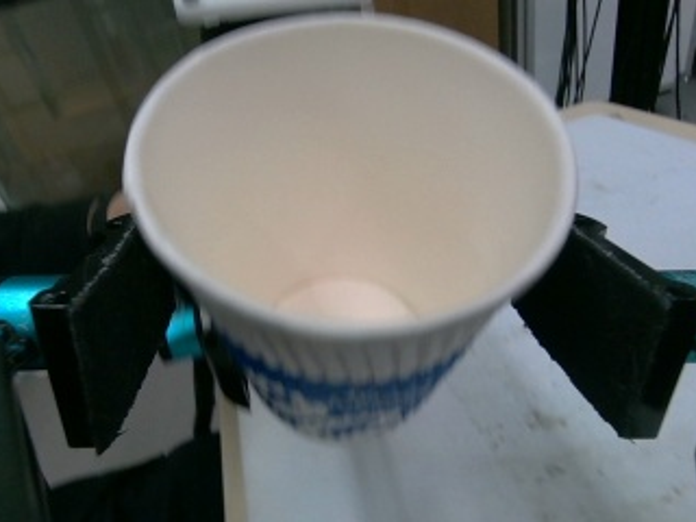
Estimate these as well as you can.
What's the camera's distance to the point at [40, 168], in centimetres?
About 202.5 cm.
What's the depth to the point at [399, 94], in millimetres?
Maybe 103 mm.
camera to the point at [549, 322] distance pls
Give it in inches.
Close to 3.8 in.
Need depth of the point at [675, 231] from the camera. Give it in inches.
It's about 16.0 in away.
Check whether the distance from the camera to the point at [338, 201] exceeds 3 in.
yep
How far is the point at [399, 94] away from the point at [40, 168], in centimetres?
About 241.6 cm, straight-line.
